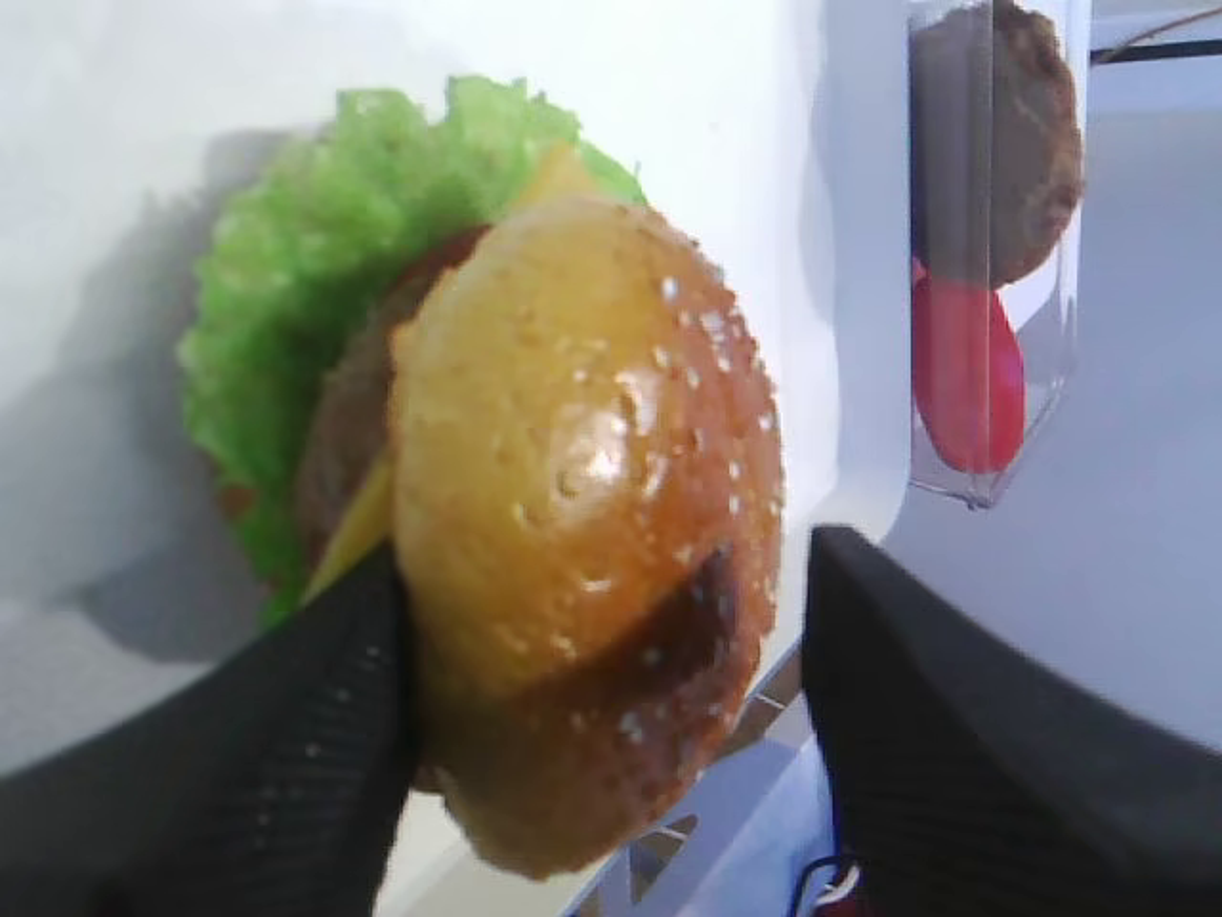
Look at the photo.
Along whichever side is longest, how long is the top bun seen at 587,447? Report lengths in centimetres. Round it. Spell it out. eight centimetres
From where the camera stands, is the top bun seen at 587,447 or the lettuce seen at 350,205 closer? the top bun
